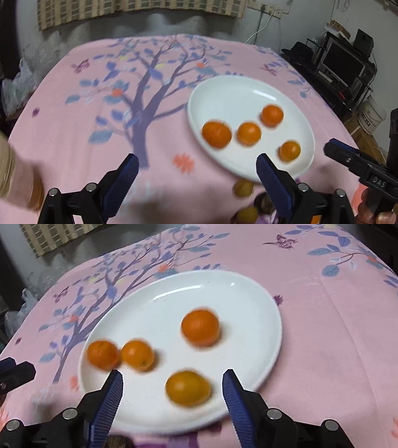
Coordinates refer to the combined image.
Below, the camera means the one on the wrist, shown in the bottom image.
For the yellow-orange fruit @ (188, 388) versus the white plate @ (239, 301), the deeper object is the white plate.
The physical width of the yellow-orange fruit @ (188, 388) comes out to 1.6 in.
